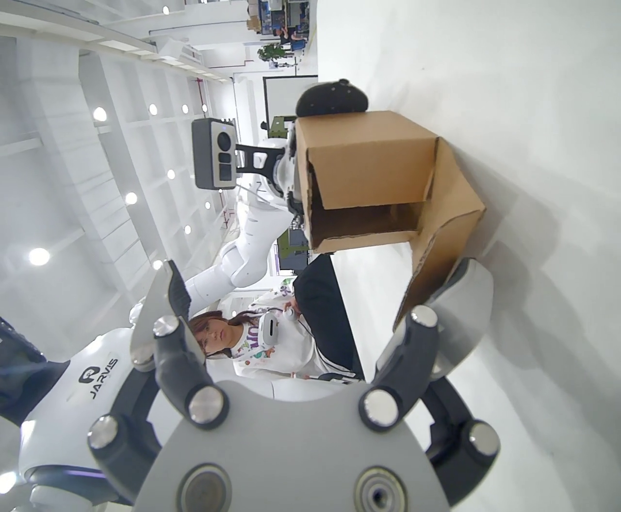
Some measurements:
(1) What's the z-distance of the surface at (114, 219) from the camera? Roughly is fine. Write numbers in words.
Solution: one hundred sixty-six inches
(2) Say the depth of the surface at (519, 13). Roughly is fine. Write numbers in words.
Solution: three inches
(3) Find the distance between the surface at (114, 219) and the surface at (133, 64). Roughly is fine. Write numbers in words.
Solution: one hundred nineteen inches
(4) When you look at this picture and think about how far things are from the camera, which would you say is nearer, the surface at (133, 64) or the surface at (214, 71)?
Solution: the surface at (133, 64)
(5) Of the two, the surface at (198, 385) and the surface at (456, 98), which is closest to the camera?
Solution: the surface at (198, 385)
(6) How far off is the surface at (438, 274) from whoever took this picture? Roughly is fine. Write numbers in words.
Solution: four inches
